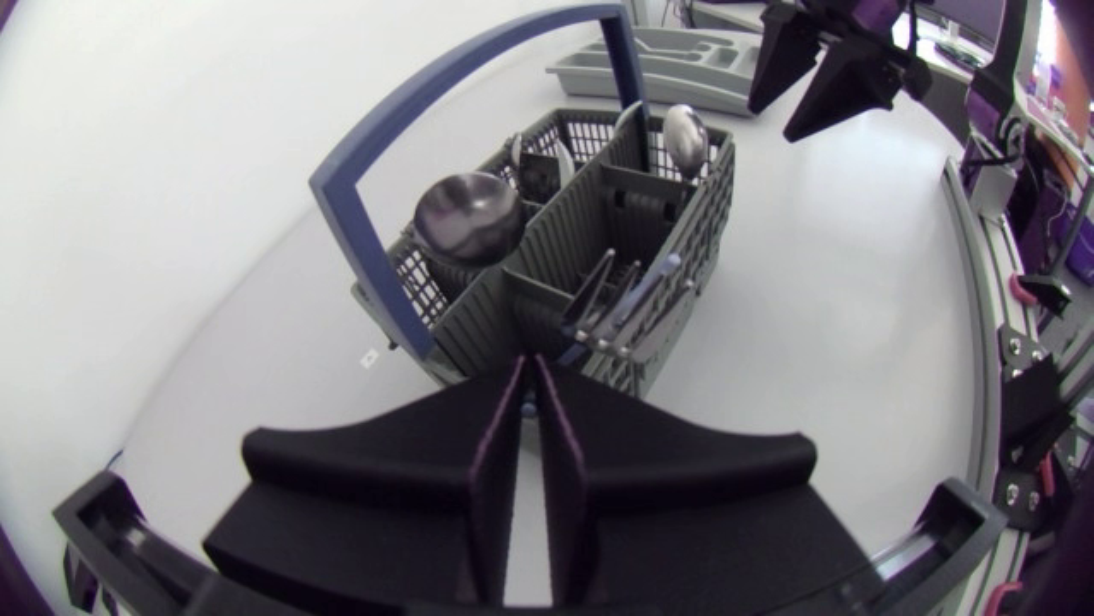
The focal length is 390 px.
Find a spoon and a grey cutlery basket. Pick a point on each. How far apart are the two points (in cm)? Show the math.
Spoon: at (469, 213), depth ≈ 13.6 cm
Grey cutlery basket: at (628, 211), depth ≈ 24.5 cm
Offset in the image plane ≈ 8.8 cm
Depth offset = 24.5 − 13.6 = 10.9 cm
Straight-line distance = √(offset in the image plane² + depth offset²) = √(8.8² + 10.9²) = 14.0 cm
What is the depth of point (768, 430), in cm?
20.1
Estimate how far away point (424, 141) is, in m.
0.628
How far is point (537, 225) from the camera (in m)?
0.208
